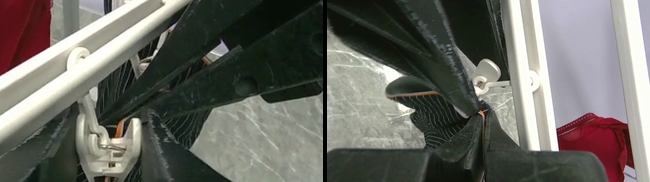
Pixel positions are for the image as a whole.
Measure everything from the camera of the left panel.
The gap from the gripper tips to the clip at 104,151 is around 0.014 meters.
